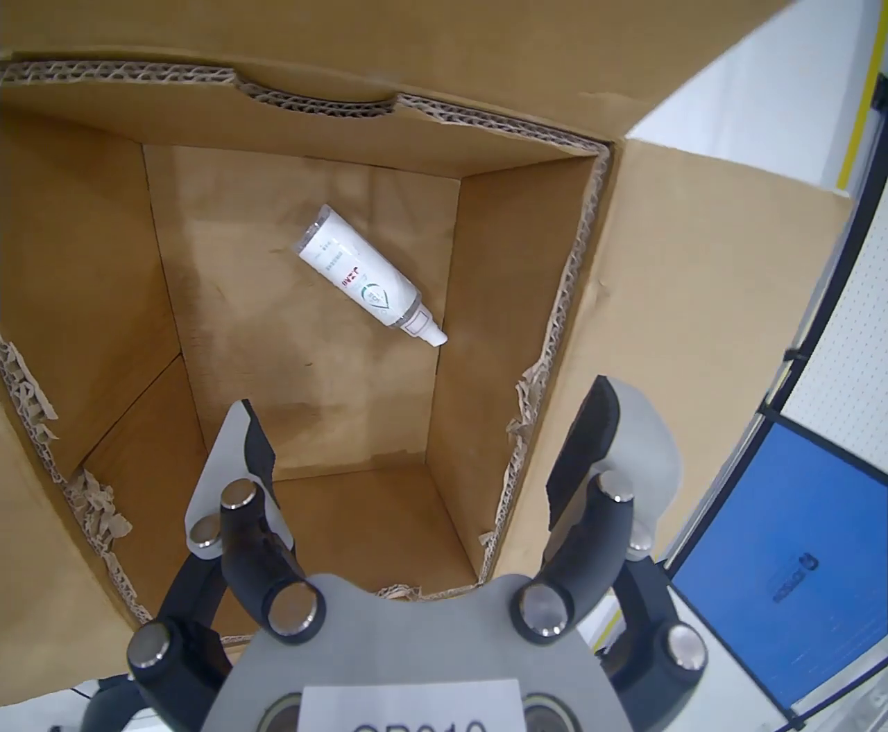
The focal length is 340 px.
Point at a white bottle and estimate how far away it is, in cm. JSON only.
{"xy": [331, 245], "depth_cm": 22.3}
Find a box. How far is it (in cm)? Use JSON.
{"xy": [519, 252], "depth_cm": 19.0}
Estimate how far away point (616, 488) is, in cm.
7.1
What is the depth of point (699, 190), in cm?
13.4
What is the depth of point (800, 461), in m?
1.570
